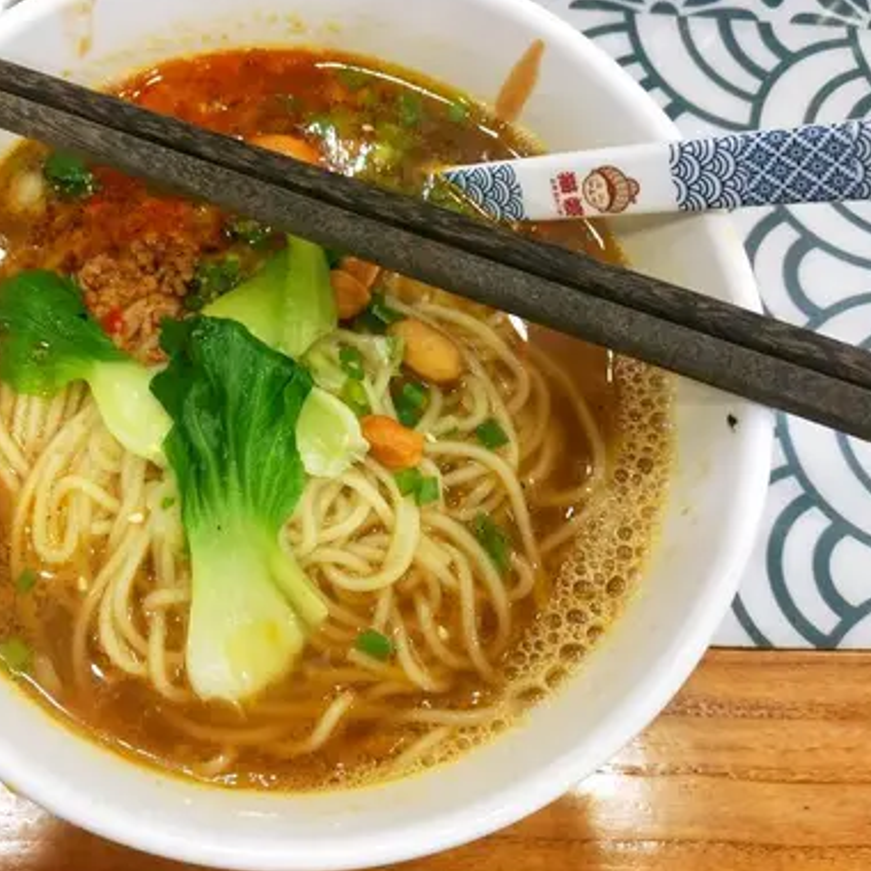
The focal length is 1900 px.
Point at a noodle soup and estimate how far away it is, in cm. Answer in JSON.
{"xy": [386, 491], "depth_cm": 40.2}
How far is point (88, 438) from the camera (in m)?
0.403
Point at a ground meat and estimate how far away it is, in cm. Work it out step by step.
Pixel: (138, 289)
Endpoints: (108, 333), (177, 239)
Size in pixels = √((177 - 108)² + (333 - 239)²) = 117 px
True size ≈ 2.5 cm
Depth = focal length · true size / size in pixels = 1900 · 2.5 / 117 = 40.6 cm
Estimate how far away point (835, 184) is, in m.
0.348
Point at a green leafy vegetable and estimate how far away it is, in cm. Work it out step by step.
Pixel: (239, 505)
Endpoints: (221, 322), (253, 693)
Size in pixels = √((253 - 221)² + (693 - 322)²) = 372 px
True size ≈ 7.4 cm
Depth = focal length · true size / size in pixels = 1900 · 7.4 / 372 = 37.8 cm
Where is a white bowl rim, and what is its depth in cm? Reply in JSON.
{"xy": [85, 801], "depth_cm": 34.5}
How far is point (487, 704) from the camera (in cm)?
38.1
